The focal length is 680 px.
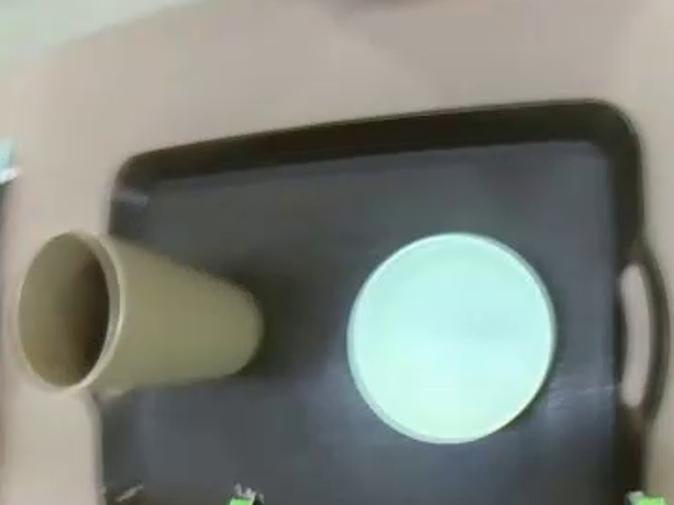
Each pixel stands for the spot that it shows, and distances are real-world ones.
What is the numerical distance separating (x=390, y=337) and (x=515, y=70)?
20.4 centimetres

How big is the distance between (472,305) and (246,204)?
8.00 inches

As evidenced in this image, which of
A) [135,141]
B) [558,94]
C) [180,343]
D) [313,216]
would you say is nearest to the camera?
[180,343]

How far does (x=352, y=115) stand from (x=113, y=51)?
265 mm

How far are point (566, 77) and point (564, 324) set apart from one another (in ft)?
0.545

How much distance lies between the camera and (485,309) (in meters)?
0.367

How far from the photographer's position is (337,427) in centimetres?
44.2

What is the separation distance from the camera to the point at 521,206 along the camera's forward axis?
1.384ft

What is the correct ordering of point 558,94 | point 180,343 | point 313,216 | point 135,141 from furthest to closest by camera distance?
point 135,141 > point 313,216 > point 558,94 > point 180,343

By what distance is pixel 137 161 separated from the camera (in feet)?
1.710

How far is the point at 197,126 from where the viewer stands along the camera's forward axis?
1.766ft

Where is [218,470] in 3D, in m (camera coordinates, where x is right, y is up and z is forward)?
(-0.089, -0.155, 0.472)

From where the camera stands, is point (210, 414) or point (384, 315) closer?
point (384, 315)

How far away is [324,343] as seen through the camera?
0.456 meters

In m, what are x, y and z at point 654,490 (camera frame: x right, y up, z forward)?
(0.189, -0.142, 0.360)

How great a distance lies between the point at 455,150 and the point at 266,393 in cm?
21.0

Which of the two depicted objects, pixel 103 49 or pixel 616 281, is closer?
pixel 616 281

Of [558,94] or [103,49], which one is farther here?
[103,49]

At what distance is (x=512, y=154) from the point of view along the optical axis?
431 mm

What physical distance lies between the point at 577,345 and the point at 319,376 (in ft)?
0.564

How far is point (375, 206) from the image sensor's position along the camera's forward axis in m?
0.461

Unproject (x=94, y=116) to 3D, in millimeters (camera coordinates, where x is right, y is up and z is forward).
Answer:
(-222, 126, 591)

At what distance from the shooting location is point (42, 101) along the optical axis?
629 millimetres
